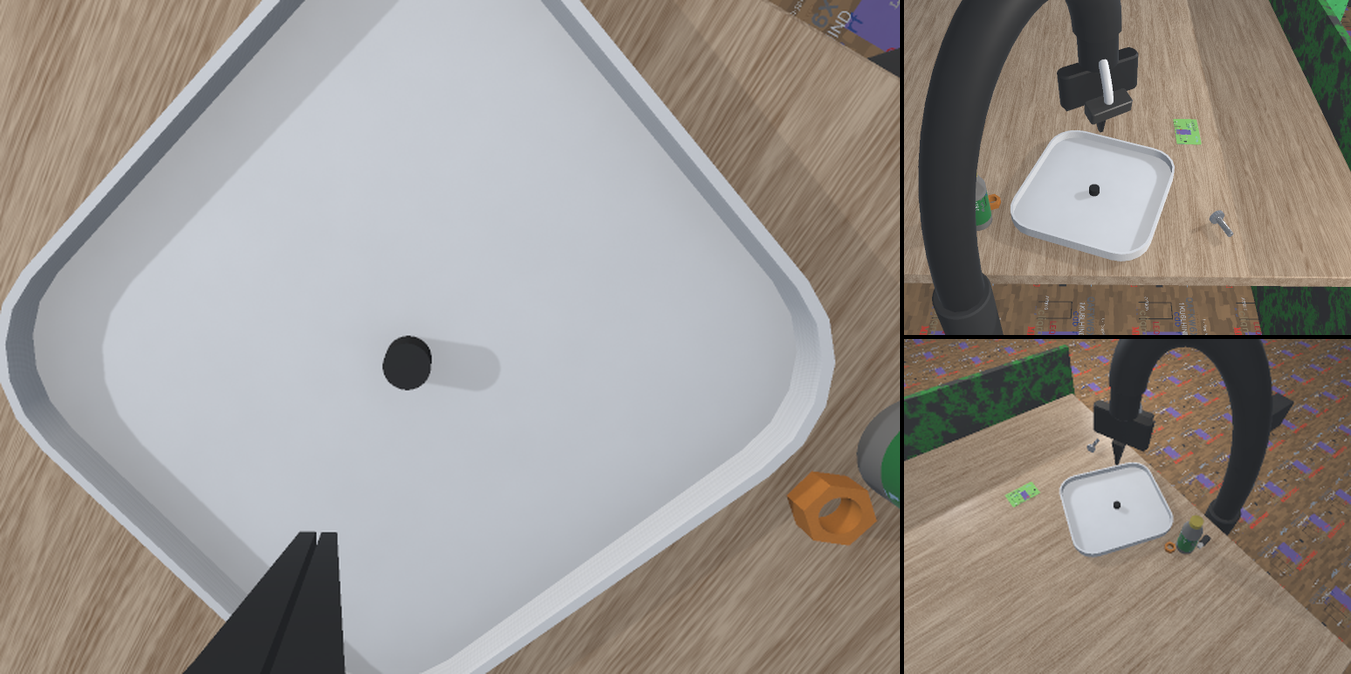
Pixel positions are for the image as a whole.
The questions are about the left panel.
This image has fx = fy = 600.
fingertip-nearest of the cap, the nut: The cap
